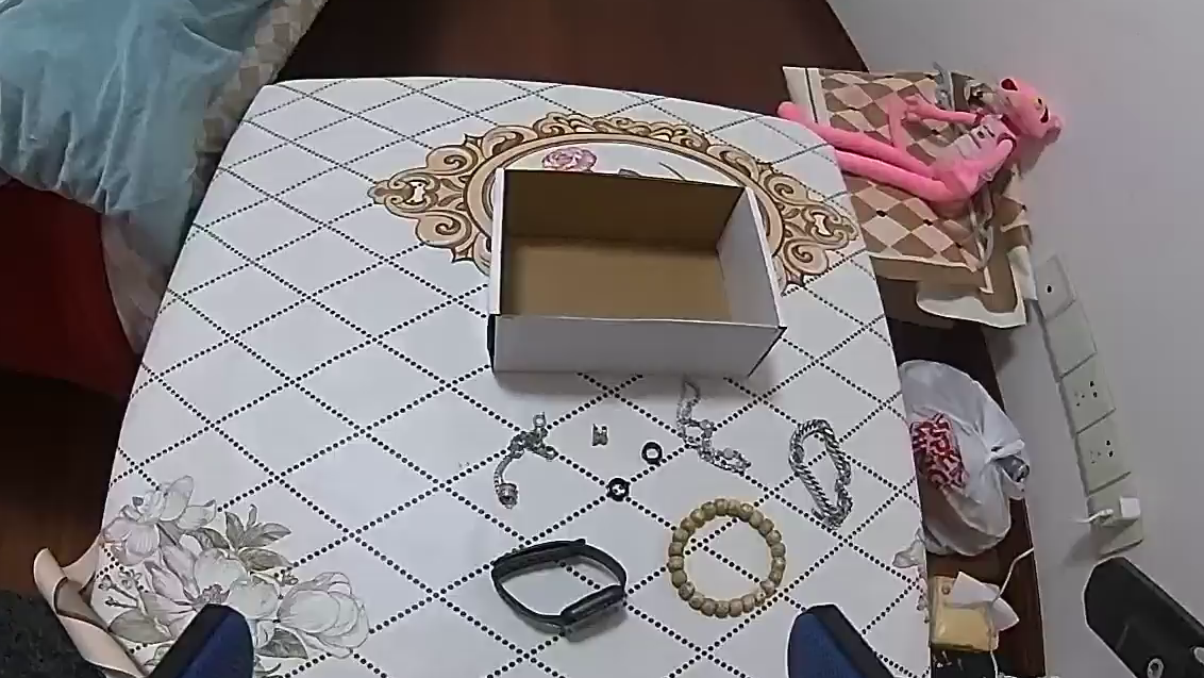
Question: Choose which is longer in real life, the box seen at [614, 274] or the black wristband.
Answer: box

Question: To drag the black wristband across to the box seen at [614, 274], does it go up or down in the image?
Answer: up

